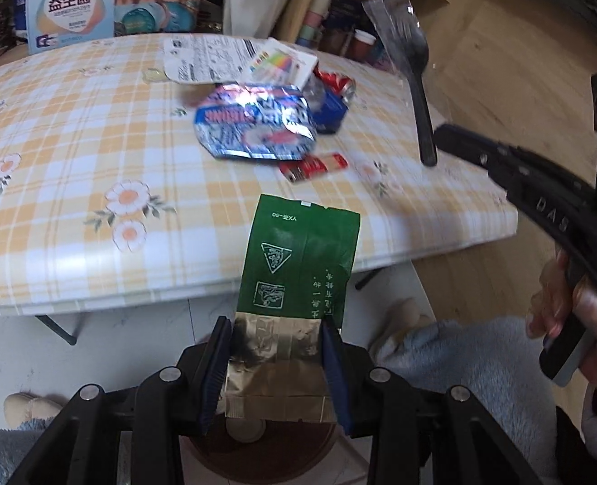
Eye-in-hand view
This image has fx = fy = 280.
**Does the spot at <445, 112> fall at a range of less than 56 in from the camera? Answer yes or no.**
Yes

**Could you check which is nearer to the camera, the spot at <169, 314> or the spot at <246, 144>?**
The spot at <246, 144>

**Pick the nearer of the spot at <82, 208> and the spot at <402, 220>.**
The spot at <82, 208>

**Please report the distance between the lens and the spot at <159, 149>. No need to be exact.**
9 in

